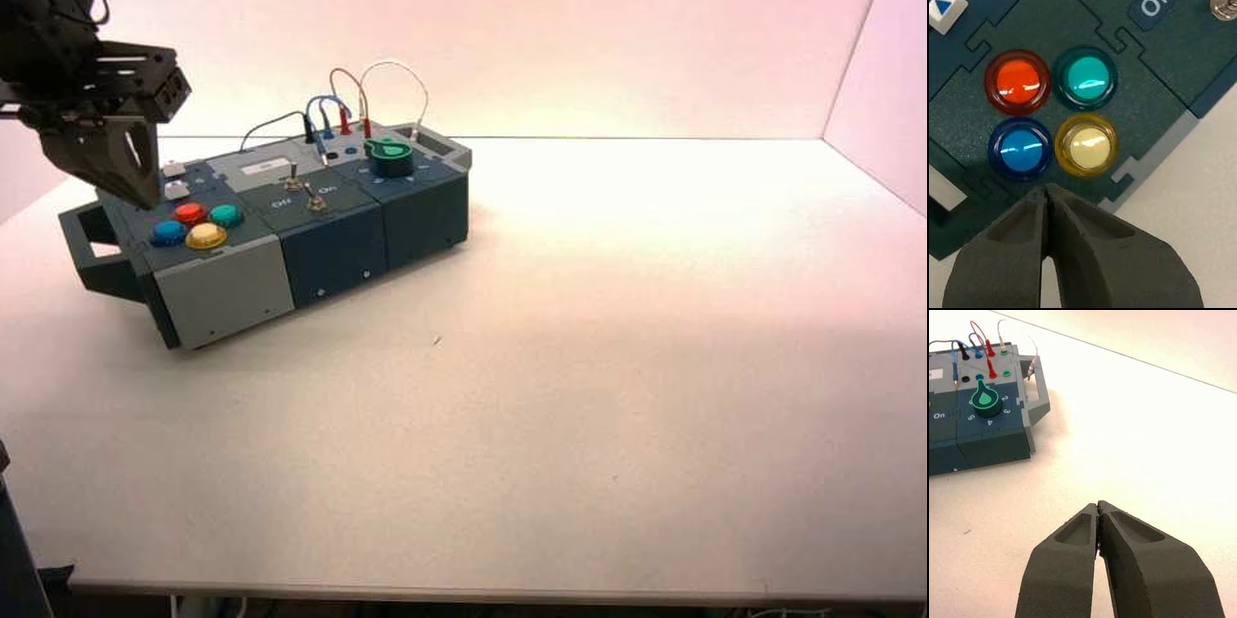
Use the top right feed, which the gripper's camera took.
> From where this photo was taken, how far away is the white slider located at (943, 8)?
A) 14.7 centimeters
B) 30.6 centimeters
A) 14.7 centimeters
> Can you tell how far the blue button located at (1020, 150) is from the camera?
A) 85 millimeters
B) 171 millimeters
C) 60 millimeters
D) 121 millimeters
B) 171 millimeters
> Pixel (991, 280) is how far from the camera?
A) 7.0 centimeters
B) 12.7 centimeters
A) 7.0 centimeters
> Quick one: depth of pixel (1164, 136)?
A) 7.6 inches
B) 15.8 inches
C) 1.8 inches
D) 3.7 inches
A) 7.6 inches
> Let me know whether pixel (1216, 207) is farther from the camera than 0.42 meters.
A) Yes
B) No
B) No
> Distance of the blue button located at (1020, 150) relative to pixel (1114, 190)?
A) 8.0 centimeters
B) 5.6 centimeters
B) 5.6 centimeters
